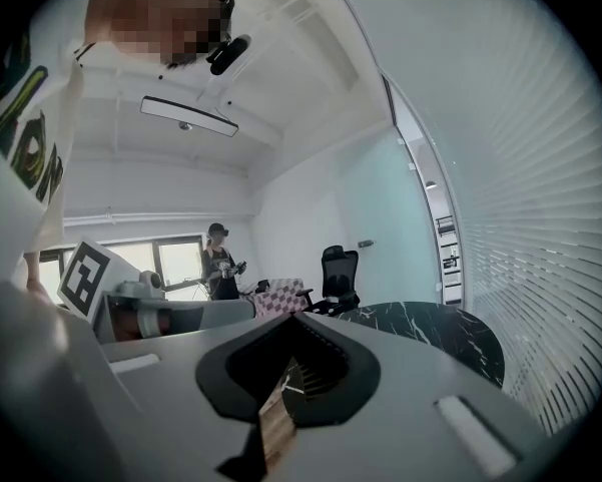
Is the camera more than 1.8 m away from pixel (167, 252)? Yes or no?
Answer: Yes.
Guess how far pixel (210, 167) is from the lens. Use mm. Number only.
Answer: 2680
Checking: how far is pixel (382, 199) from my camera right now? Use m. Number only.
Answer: 1.688
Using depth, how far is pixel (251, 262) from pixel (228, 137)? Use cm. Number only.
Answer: 258.7
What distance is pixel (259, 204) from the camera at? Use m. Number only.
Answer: 3.059
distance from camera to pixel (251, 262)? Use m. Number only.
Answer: 3.258
